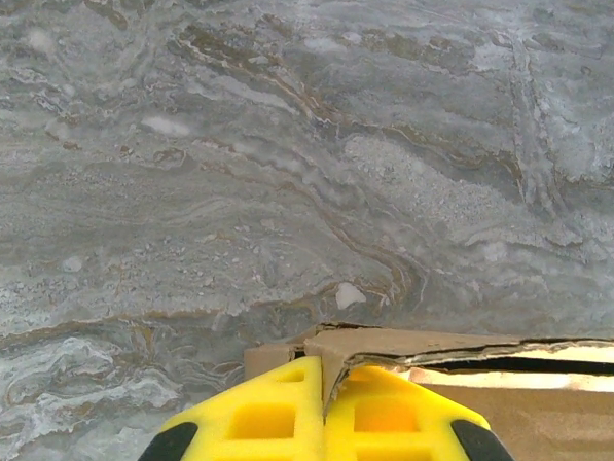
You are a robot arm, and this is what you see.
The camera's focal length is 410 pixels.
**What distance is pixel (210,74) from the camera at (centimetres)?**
approx. 31.7 centimetres

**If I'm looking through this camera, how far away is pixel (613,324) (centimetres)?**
approx. 32.9 centimetres

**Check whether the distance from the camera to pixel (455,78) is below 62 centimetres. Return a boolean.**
true

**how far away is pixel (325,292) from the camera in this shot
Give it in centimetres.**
approx. 28.2 centimetres

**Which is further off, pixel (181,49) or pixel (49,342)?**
pixel (181,49)

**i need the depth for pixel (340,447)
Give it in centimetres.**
approx. 5.7 centimetres

